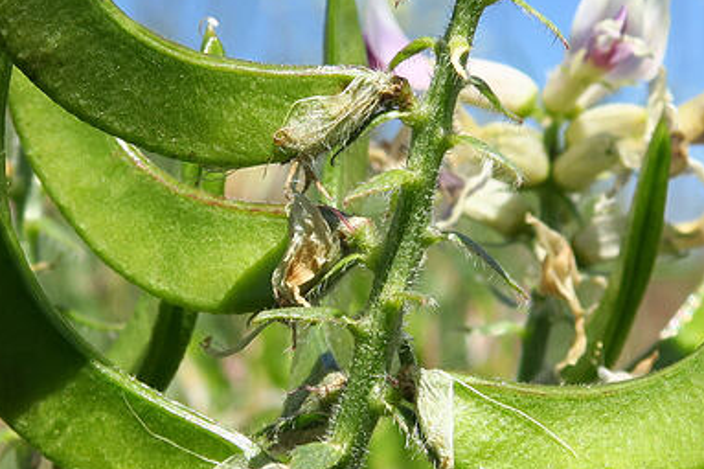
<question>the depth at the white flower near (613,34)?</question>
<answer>Approximately 11.2 cm.</answer>
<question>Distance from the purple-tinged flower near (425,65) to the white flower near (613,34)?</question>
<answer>Approximately 1.4 cm.</answer>
